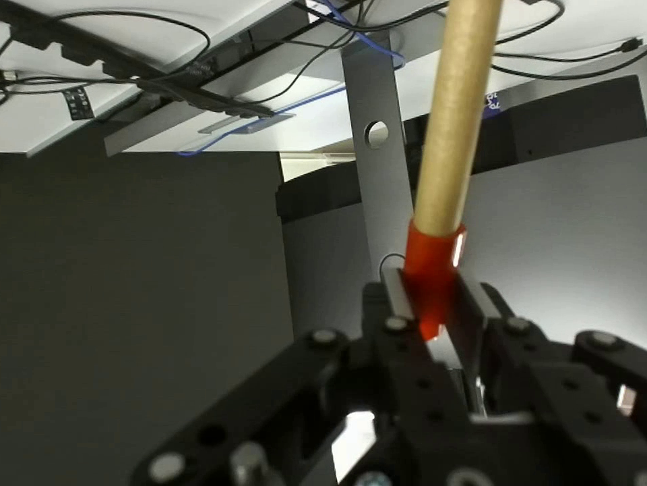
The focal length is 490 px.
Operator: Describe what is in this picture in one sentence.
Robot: A black gripper holds a pale wooden stick with a red end, with white and grey panels and some wiring behind it.
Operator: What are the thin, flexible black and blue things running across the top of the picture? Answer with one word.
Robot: Cables
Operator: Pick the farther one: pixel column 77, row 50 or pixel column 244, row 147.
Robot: pixel column 244, row 147
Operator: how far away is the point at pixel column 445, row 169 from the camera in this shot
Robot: 0.140 m
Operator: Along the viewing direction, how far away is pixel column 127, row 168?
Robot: 1.196 m
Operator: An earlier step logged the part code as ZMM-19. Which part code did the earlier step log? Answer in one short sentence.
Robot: The part code logged was ZMM-19.
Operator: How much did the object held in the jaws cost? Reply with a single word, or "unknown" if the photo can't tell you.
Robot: Unknown
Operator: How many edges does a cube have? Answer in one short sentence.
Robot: A cube has twelve edges.
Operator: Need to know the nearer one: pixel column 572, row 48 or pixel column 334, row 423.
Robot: pixel column 334, row 423
